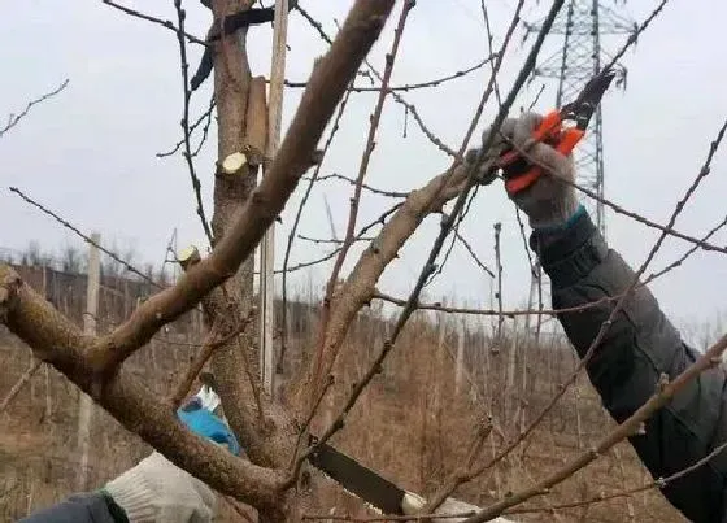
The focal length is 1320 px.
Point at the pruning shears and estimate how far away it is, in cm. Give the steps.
Pixel: (557, 133)
Opposite edges: (505, 188), (614, 72)
Span in pixels = sqrt((614 - 505)^2 + (188 - 72)^2) = 159 px
Real span: about 21.2 cm
Distance = focal length * real span / span in pixels = 1320 * 21.2 / 159 = 176.0 cm
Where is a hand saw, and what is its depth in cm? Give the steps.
Pixel: (334, 463)
Opposite edges: (201, 380), (404, 513)
Span in pixels = sqrt((404 - 201)^2 + (513 - 380)^2) = 243 px
Real span: about 32.0 cm
Distance = focal length * real span / span in pixels = 1320 * 32.0 / 243 = 173.8 cm
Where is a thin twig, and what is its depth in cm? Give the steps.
Pixel: (296, 223)
Opposite edges: (278, 364), (348, 91)
Span in pixels = sqrt((348 - 278)^2 + (364 - 91)^2) = 282 px
Real span: about 35.7 cm
Distance = focal length * real span / span in pixels = 1320 * 35.7 / 282 = 167.1 cm
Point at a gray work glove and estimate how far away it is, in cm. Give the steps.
Pixel: (549, 186)
Opposite edges: (523, 114), (560, 227)
Span in pixels = sqrt((560 - 523)^2 + (227 - 114)^2) = 119 px
Real span: about 16.1 cm
Distance = focal length * real span / span in pixels = 1320 * 16.1 / 119 = 178.6 cm
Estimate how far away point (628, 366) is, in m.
1.79
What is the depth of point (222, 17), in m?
1.89
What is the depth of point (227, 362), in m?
1.79
